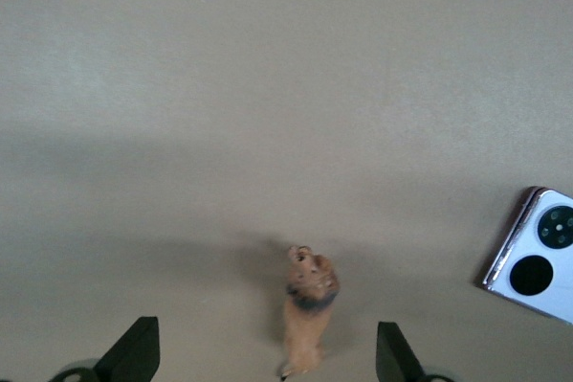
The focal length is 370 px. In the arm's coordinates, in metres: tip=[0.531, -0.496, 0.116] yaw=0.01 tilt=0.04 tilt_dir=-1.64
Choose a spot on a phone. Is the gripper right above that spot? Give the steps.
Phone: pixel (542, 267)
Spot straight below the gripper: (279, 264)
Error right in the picture ≈ 0.190 m
Error up in the picture ≈ -0.001 m
Picture right, in the arm's axes = (cos(yaw), sin(yaw)) = (cos(0.01), sin(0.01)) = (1.000, 0.010)
Picture up, in the arm's axes = (-sin(yaw), cos(yaw)) = (-0.010, 1.000)
Move = error right * picture right + error up * picture up = 0.190 * (1.000, 0.010) + (-0.001) * (-0.010, 1.000) = (0.190, 0.001) m
Target = tip + move = (0.531, -0.496) + (0.190, 0.001) = (0.721, -0.495) m
Length of the move = sqrt(0.190^2 + 0.001^2) = 0.190 m
Lined up (within 0.02 m)? 0.190 >= 0.02, so no
